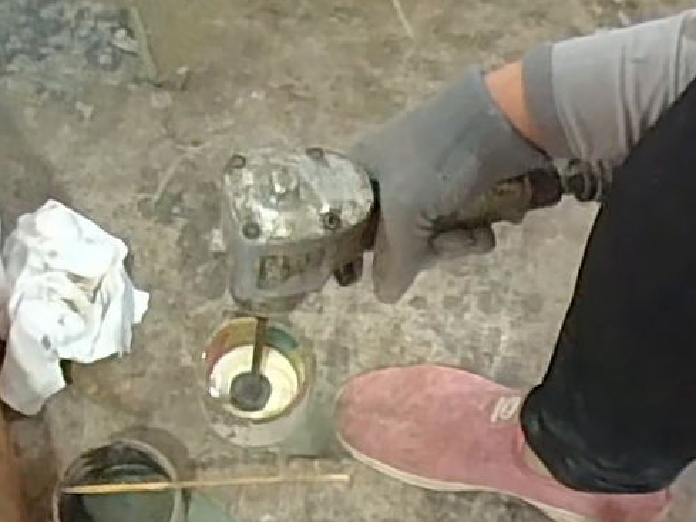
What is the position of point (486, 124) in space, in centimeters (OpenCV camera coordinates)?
(6.1, -6.0, 38.2)

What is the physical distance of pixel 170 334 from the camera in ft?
2.190

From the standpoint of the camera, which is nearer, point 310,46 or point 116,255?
point 116,255

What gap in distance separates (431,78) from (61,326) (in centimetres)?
42.5

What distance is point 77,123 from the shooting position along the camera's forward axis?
77.1cm

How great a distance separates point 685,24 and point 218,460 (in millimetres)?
424

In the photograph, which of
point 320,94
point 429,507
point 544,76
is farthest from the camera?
point 320,94

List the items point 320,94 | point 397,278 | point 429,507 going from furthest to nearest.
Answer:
1. point 320,94
2. point 429,507
3. point 397,278

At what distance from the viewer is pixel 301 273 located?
0.419 m

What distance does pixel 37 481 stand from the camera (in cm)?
60.0

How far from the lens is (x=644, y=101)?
1.211ft

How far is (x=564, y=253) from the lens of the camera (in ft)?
2.399

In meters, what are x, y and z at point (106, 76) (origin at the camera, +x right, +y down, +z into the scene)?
(-0.230, -0.176, 0.803)

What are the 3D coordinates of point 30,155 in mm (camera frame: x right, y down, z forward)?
(-284, -94, 749)

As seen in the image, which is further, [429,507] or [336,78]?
[336,78]

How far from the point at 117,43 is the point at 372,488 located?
0.498 meters

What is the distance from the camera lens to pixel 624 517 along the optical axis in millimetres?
572

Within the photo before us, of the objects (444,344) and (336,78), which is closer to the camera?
(444,344)

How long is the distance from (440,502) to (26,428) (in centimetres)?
31.2

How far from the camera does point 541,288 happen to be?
2.361 ft

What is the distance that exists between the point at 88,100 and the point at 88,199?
0.113 m

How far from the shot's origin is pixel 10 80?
2.609 ft

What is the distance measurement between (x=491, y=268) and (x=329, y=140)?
0.192 m
